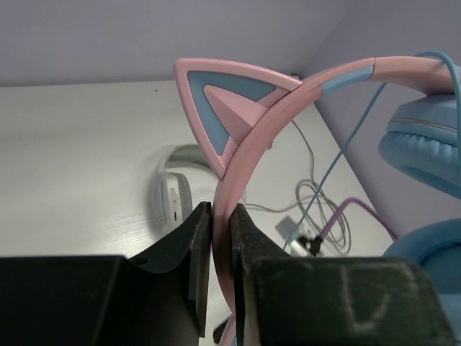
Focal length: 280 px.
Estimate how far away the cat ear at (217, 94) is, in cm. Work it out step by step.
Real size ≈ 3.9 cm
Edge pixels: (177, 62), (254, 125)
Apparent size = √((254 - 177)² + (125 - 62)²) = 99 px
Depth = focal length × real size / apparent size = 280 × 3.9 / 99 = 11.0 cm
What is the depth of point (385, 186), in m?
0.765
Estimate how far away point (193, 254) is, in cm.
8.4
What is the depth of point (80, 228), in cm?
46.9
